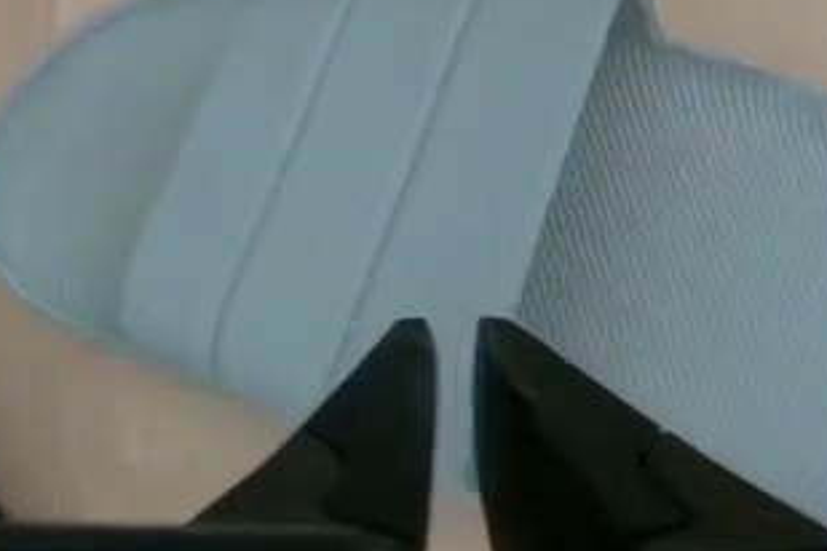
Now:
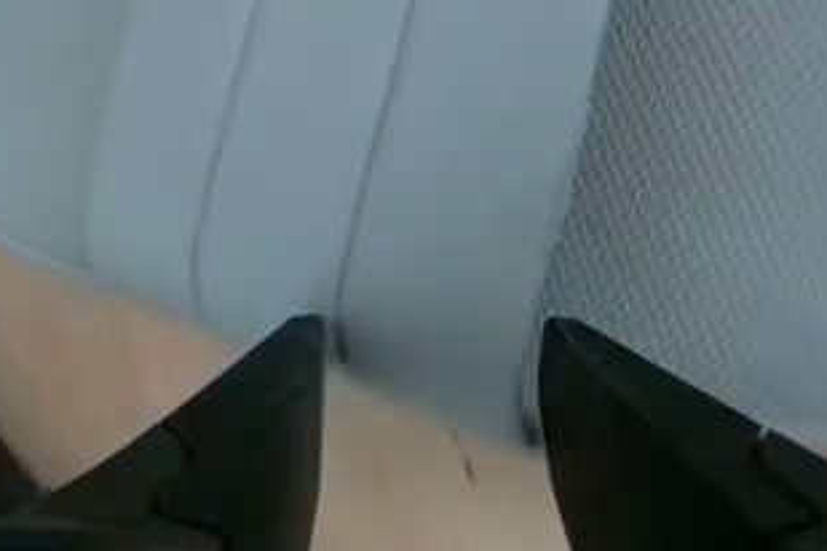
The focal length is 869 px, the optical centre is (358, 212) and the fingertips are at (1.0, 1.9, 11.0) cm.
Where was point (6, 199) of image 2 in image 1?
[43, 267]
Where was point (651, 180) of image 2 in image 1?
[574, 315]
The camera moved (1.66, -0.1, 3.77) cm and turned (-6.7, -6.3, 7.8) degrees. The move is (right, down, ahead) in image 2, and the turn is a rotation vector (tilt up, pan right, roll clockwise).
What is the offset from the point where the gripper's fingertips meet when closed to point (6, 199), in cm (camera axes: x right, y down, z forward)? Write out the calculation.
Match in image 1: (43, 267)
Lens distortion: small
With the camera's turn undone = (43, 267) rotated by (6.7, 6.3, -7.8) degrees = (151, 200)
Shift in x = 151 − 6 = 145 px
Pixels from centre = 151 − 358 = -207 px
Depth = (focal length × move right − pixels from centre × move ahead) ÷ shift = (869 × 1.66 − (-207) × 3.77) ÷ 145 = (1442.54 − (-780.39)) ÷ 145 = 2222.93 ÷ 145 = 15.3 cm
Right of the camera = (x − centre x) × depth ÷ focal length = (6 − 358) × 15.3 ÷ 869 = -6.2 cm
Down from the camera = (y − centre y) × depth ÷ focal length = (199 − 212) × 15.3 ÷ 869 = -0.2 cm
From the fingertips = (right, down, depth) − fingertips = (-6.2, -0.2, 15.3) − (1.0, 1.9, 11.0) = (-7.2, -2.1, 4.3) cm
Would the fingertips close on that exact spot? no
